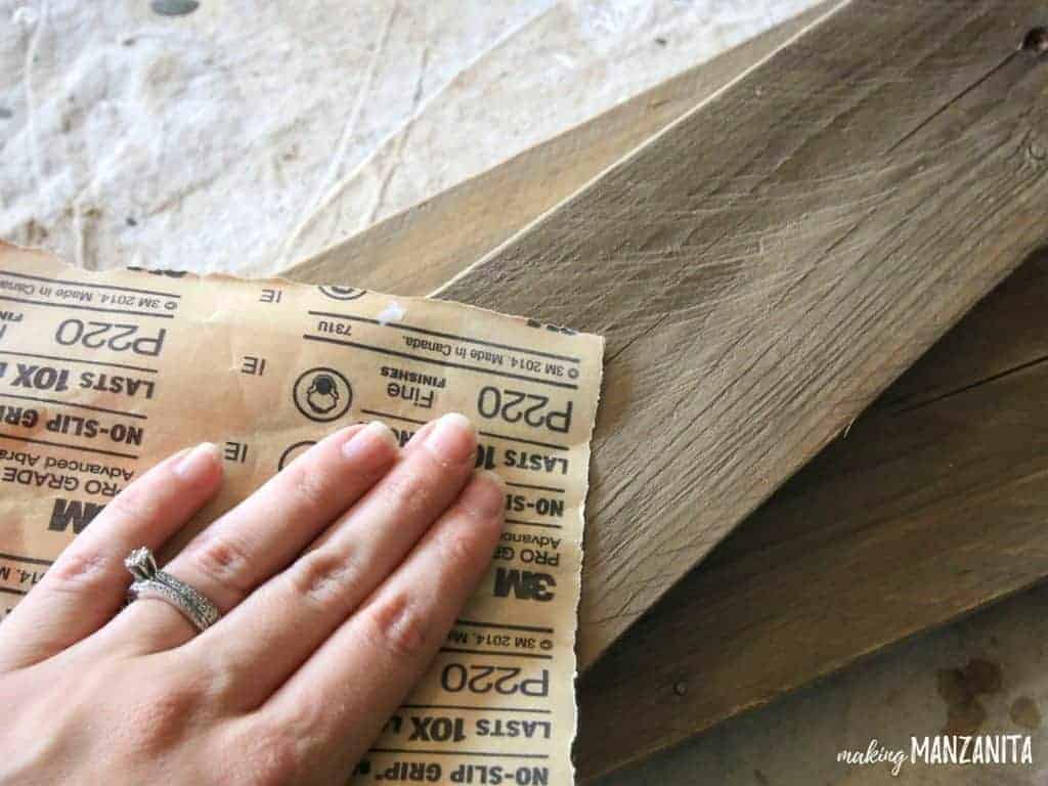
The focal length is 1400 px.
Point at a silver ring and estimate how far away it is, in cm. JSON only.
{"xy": [168, 591], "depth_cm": 26.5}
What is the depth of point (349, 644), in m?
0.265
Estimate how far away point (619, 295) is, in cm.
30.5
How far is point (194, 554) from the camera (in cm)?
27.0
